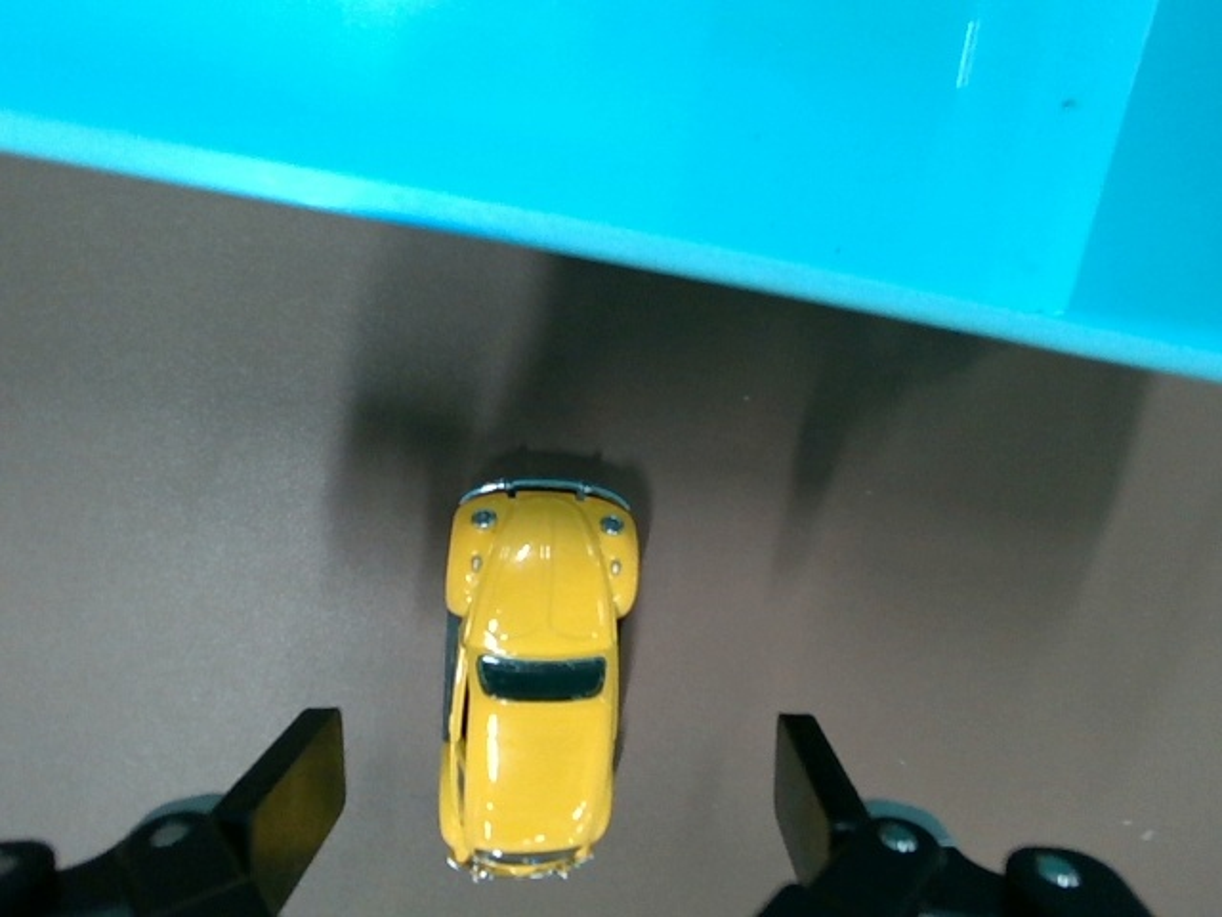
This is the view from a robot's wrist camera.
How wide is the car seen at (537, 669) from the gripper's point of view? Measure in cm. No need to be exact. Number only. 4
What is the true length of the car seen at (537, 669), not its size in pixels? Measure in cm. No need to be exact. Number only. 10
